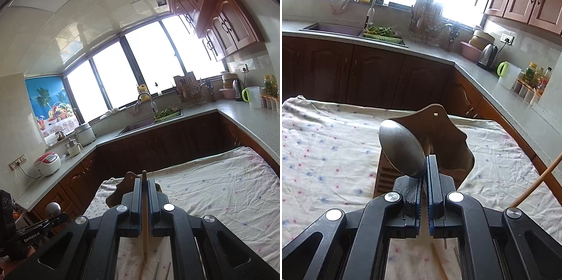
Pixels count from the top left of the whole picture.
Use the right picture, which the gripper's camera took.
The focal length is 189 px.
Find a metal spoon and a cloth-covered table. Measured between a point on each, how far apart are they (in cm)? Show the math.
Metal spoon: at (402, 150), depth ≈ 9.4 cm
Cloth-covered table: at (315, 157), depth ≈ 34.4 cm
Difference across the image ≈ 22.6 cm
Depth difference = 34.4 − 9.4 = 25.0 cm
Straight-line distance = √(difference across the image² + depth difference²) = √(22.6² + 25.0²) = 33.7 cm
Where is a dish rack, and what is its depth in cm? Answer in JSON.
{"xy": [428, 25], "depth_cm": 147.7}
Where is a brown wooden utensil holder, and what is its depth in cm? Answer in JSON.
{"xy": [446, 138], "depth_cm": 32.4}
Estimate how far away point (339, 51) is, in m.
1.103
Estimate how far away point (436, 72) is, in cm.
133.0
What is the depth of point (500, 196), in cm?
40.6
